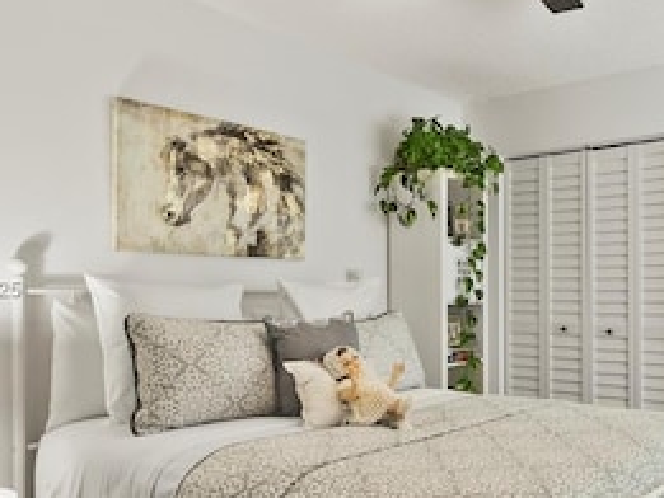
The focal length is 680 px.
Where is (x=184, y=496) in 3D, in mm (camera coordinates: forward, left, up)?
(2076, 389, -711)

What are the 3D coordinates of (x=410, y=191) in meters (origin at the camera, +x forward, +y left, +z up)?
(4.15, -0.51, 0.34)

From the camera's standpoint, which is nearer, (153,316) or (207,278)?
(153,316)

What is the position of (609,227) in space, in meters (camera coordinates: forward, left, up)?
(3.95, -1.71, 0.14)

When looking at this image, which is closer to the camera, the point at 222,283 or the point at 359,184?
the point at 222,283

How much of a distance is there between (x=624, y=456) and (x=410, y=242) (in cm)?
242

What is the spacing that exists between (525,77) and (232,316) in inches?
90.4

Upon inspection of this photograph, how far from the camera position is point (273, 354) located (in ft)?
9.13

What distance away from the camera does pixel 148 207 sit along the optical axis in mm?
3283

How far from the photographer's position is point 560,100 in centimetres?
417

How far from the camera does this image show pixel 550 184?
167 inches

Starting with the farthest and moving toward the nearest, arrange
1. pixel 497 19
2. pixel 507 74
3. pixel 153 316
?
pixel 507 74 → pixel 497 19 → pixel 153 316

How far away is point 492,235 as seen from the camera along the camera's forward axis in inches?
178

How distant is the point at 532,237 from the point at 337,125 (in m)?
1.44

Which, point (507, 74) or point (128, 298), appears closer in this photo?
point (128, 298)

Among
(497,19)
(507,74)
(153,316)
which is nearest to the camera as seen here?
(153,316)

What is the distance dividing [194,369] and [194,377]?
0.03 metres

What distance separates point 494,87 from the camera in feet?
14.3

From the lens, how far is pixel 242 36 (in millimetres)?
3630

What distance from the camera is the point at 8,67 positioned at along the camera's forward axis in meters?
2.99

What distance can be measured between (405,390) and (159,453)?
1.26 m

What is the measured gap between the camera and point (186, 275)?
3.39 m

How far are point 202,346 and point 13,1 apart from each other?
1.49m
